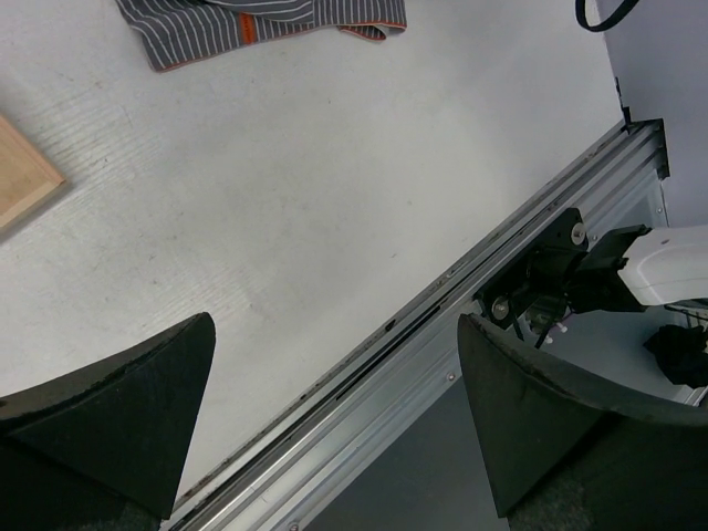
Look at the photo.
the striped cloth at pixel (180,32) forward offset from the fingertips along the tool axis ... 25.8 cm.
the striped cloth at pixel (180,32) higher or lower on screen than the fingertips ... Higher.
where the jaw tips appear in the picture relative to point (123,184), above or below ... Below.
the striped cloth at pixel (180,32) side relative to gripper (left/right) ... Left.
